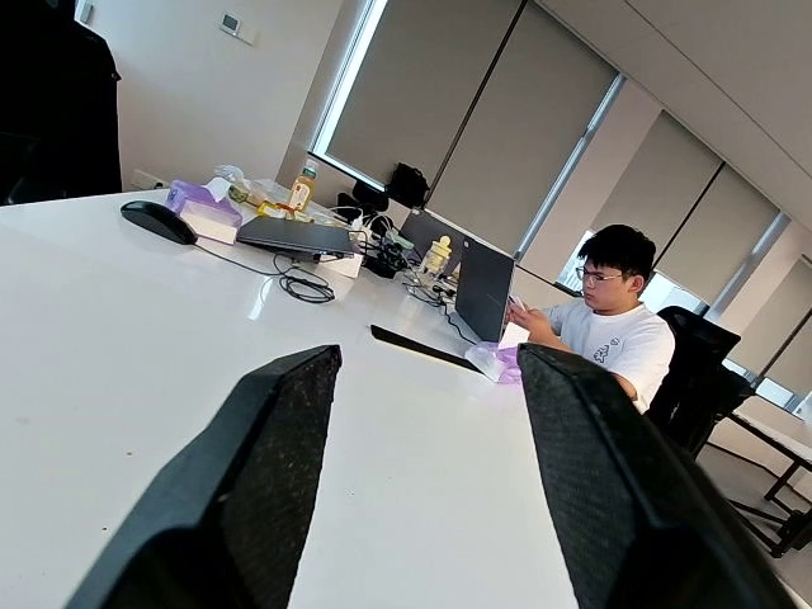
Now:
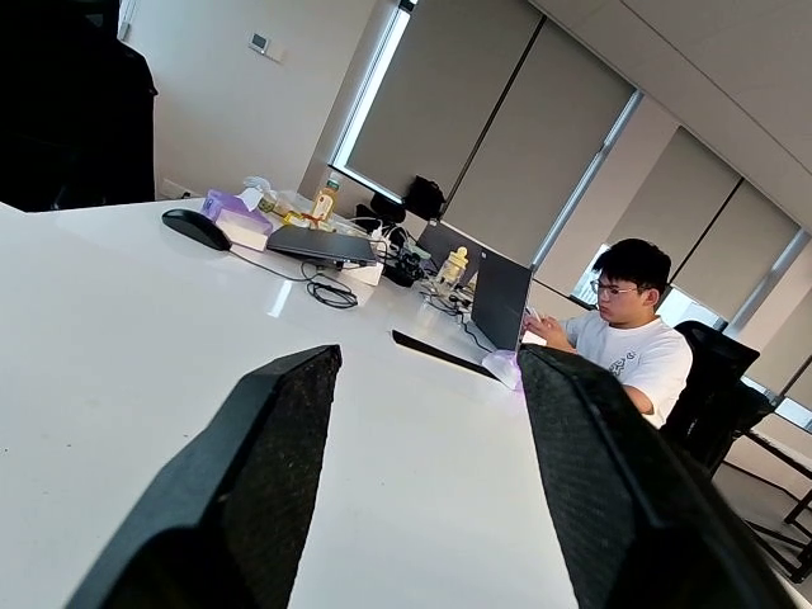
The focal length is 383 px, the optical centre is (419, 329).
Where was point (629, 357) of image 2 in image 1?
[613, 343]
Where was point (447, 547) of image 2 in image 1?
[423, 560]
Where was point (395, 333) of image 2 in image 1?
[373, 327]
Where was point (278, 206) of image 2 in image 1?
[252, 195]
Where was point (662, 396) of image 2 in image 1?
[646, 382]
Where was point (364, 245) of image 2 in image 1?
[343, 236]
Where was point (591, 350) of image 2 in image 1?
[576, 338]
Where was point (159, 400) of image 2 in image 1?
[102, 415]
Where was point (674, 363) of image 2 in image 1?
[657, 349]
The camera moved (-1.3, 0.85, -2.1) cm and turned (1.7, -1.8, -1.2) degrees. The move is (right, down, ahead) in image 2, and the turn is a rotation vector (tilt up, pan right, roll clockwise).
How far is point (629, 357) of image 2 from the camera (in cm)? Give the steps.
Same point in image 1: (613, 343)
Lens distortion: small
Corrected for the turn = (613, 343) rotated by (-1.7, 1.8, 1.2) degrees = (628, 359)
Shift in y = 359 − 357 = 2 px, too small to triangulate
Depth ≈ 124.3 cm
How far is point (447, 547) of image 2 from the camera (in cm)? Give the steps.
Same point in image 1: (423, 560)
Lens distortion: small
Corrected for the turn = (423, 560) rotated by (-1.7, 1.8, 1.2) degrees = (430, 576)
Shift in y = 576 − 547 = 29 px
Pixels from centre = 576 − 329 = 247 px
Depth = (focal length × move down − pixels from centre × move ahead) ÷ shift = (383 × 0.85 − 247 × (-2.1)) ÷ 29 = (325.55 − (-518.7)) ÷ 29 = 844.25 ÷ 29 = 29.1 cm
